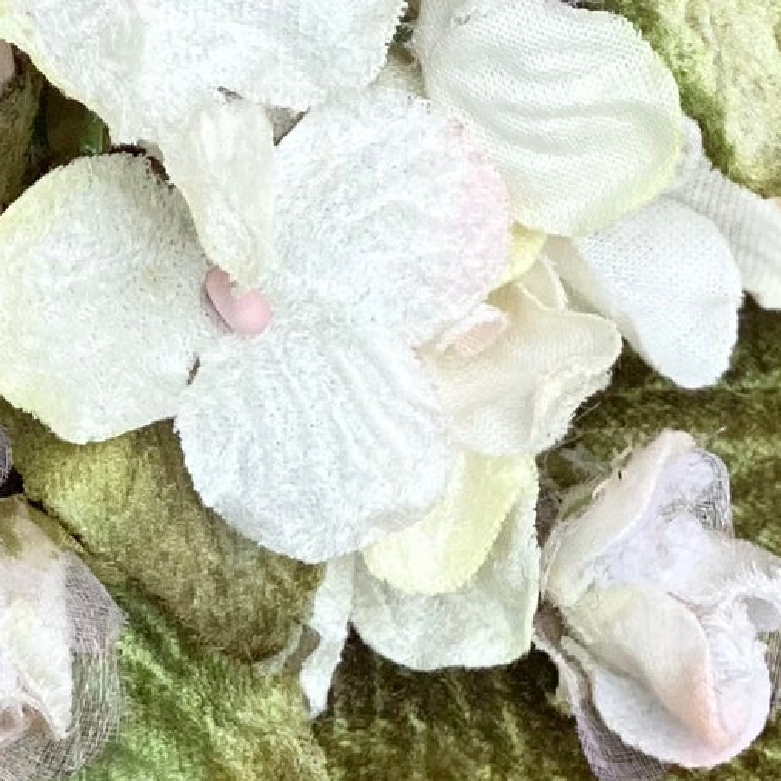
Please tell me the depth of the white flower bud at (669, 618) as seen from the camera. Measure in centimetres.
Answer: 36.2
